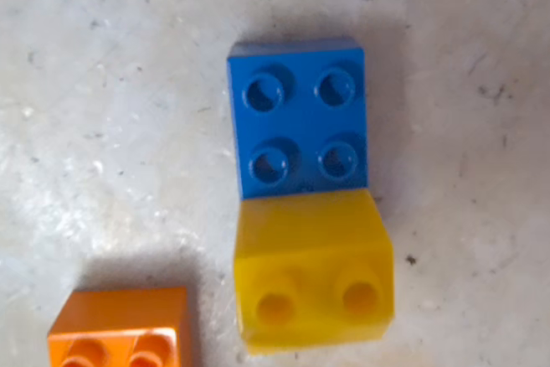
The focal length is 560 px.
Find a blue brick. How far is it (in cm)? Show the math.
Location: (297, 86)
Endpoints: (294, 43), (305, 191)
Size in the image = sqrt((305 - 294)^2 + (191 - 43)^2) = 148 px
True size: about 3.3 cm
Distance from the camera = focal length * true size / size in the image = 560 * 3.3 / 148 = 12.5 cm
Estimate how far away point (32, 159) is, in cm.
14.7
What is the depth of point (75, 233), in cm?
15.3
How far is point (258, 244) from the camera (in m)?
0.114
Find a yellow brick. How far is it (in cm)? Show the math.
Location: (314, 254)
Endpoints: (234, 278), (393, 262)
Size in the image = sqrt((393 - 234)^2 + (278 - 262)^2) = 160 px
True size: about 3.1 cm
Distance from the camera = focal length * true size / size in the image = 560 * 3.1 / 160 = 10.8 cm
